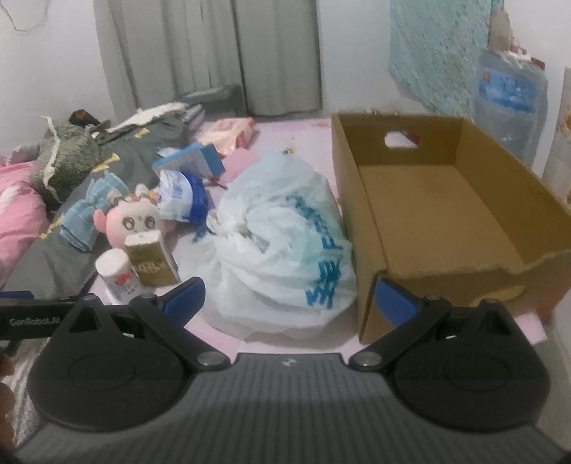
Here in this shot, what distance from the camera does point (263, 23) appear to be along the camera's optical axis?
1.841 meters

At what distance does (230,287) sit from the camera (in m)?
0.233

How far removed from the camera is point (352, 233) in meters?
0.267

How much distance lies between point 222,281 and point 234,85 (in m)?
2.443

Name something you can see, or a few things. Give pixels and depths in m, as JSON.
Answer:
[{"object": "cardboard box", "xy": [445, 200], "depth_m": 0.422}, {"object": "plush toy", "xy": [134, 221], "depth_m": 0.338}, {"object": "plastic bag", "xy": [281, 246], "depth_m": 0.239}]

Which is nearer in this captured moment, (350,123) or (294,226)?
(294,226)

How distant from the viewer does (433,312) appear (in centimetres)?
7.5

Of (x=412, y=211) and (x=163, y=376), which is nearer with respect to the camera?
(x=163, y=376)

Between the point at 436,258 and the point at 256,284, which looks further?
the point at 436,258

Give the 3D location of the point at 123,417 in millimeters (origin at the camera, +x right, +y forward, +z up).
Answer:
(-33, 35, -38)

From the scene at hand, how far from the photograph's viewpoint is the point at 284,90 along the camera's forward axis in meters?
2.242

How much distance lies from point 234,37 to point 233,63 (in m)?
0.265

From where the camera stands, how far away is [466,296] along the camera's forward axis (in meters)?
0.202

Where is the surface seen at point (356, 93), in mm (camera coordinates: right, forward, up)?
(555, 2011, 1117)

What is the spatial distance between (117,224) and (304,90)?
229.6 cm

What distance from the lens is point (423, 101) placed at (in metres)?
1.409

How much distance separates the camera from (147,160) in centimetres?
55.8

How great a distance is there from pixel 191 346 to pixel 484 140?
0.537 meters
